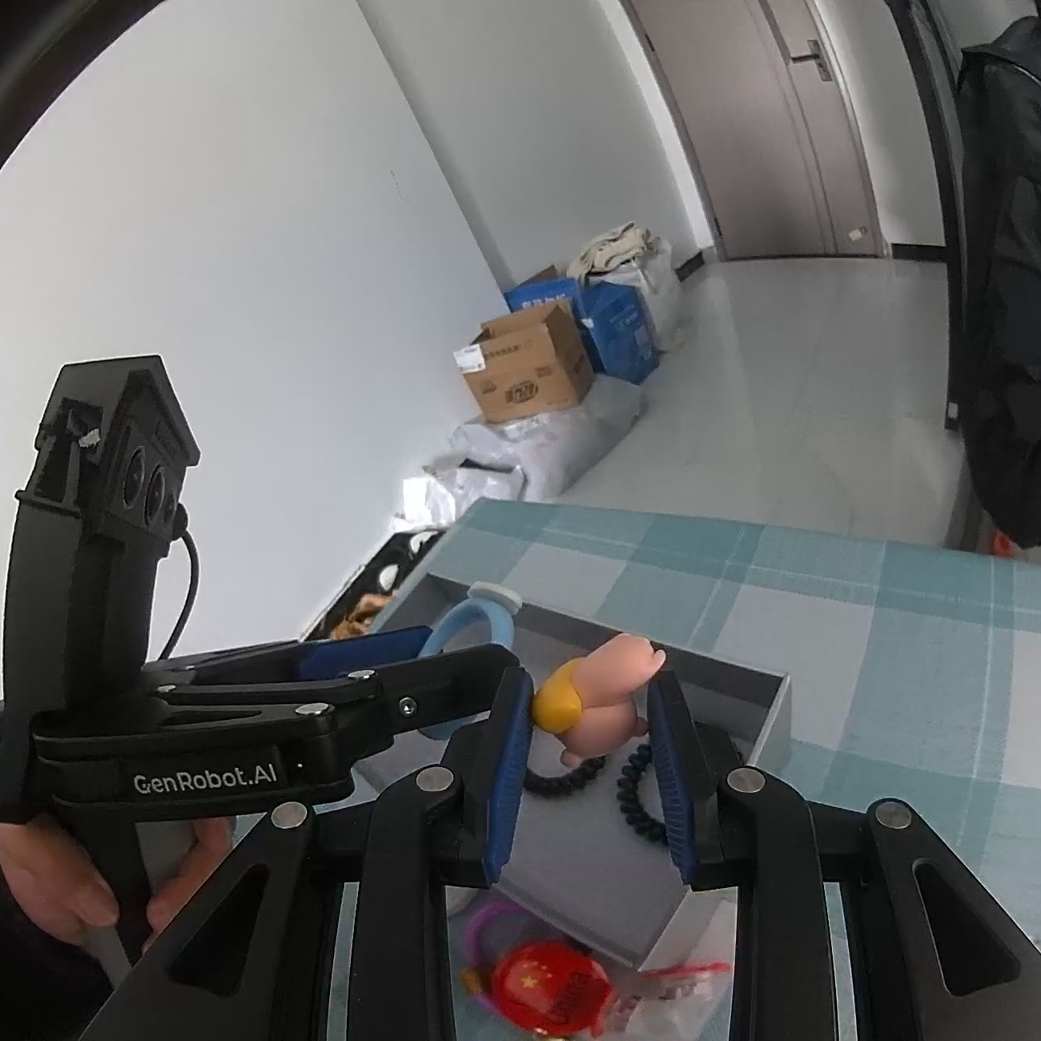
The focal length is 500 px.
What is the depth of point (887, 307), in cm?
129.7
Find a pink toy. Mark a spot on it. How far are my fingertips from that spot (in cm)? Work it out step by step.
Where the fingertips would meet: pixel (596, 692), depth ≈ 12.9 cm
Pink toy: pixel (581, 702), depth ≈ 11.0 cm
Ahead = object depth − fingertip depth = 11.0 − 12.9 = -1.9 cm
Right of the fingertips ≈ -0.3 cm
Down from the fingertips ≈ -0.3 cm
Total distance = √(ahead² + right² + down²) = √((-1.9)² + (-0.3)² + (-0.3)²) = 1.9 cm
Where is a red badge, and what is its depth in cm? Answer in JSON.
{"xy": [564, 981], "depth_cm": 12.4}
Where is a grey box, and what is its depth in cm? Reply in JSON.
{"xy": [581, 869], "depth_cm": 16.8}
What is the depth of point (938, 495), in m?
0.733
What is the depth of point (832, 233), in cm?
170.4
